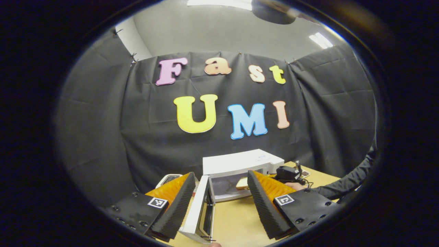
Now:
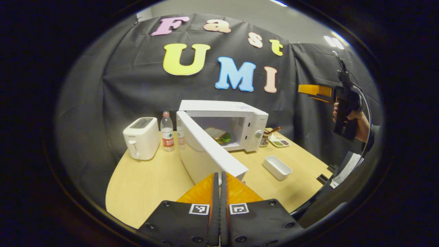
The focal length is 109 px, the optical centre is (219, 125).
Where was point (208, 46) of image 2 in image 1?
[215, 96]
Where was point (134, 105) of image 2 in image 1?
[159, 162]
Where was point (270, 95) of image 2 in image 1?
[284, 130]
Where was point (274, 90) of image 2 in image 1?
[287, 124]
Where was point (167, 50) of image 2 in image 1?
[177, 105]
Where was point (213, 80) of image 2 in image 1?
[228, 132]
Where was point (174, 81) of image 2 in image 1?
[192, 138]
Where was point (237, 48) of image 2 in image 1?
[242, 90]
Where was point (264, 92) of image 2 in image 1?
[278, 129]
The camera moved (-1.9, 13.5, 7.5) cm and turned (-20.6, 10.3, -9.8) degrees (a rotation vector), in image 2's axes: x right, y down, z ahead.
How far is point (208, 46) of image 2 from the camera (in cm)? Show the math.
Same point in image 1: (215, 96)
Lens distortion: too large to triangulate
Depth: about 65.1 cm
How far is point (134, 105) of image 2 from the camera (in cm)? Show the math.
Same point in image 1: (159, 162)
Lens distortion: too large to triangulate
Depth: about 60.7 cm
